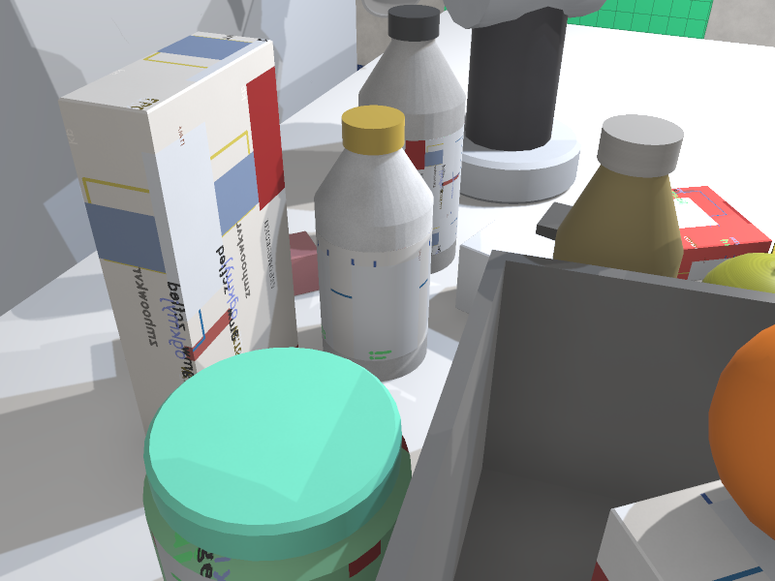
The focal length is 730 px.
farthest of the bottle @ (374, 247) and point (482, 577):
bottle @ (374, 247)
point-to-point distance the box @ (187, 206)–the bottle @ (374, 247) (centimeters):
11
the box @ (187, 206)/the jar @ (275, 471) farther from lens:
box
